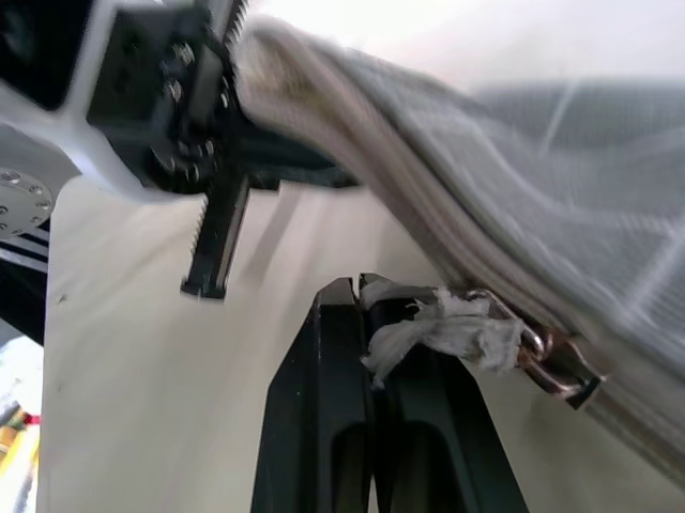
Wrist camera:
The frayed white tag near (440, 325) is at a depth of 66 millimeters.
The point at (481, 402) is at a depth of 61 millimeters.
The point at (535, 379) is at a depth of 69 millimeters.
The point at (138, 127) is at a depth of 108 millimeters.
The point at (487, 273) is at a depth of 70 millimeters.
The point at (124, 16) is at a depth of 102 millimeters.
